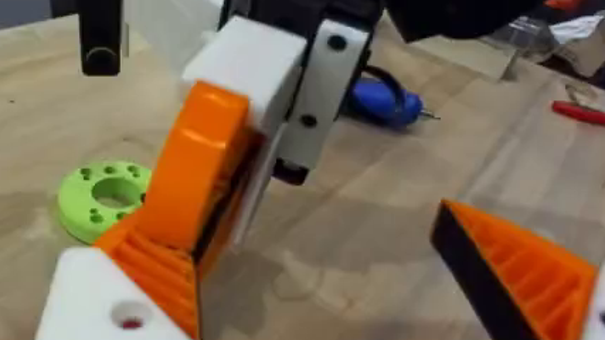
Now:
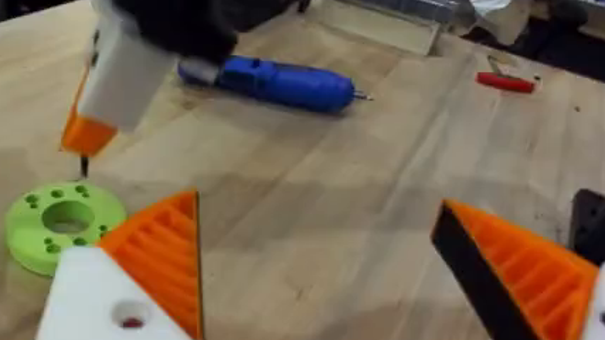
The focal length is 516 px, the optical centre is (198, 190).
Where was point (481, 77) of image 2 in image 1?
[556, 105]
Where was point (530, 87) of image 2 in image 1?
out of view
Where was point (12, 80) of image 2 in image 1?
hidden
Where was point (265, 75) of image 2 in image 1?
hidden
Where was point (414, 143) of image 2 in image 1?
[479, 167]
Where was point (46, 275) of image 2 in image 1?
hidden
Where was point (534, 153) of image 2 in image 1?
out of view
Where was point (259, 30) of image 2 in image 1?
hidden
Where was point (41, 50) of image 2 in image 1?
hidden
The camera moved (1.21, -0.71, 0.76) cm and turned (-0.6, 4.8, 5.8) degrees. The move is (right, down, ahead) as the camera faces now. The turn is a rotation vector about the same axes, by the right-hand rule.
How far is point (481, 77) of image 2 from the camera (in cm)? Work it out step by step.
Same point in image 1: (556, 105)
Lens distortion: small
With the camera's turn undone = (556, 105) rotated by (0.6, -4.8, -5.8) degrees = (486, 72)
Shift in x = 486 - 481 = 5 px, too small to triangulate
Depth by eye: about 76.1 cm
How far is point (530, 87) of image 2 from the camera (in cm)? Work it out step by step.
Same point in image 1: out of view, so can't triangulate
Depth by eye: about 74.6 cm
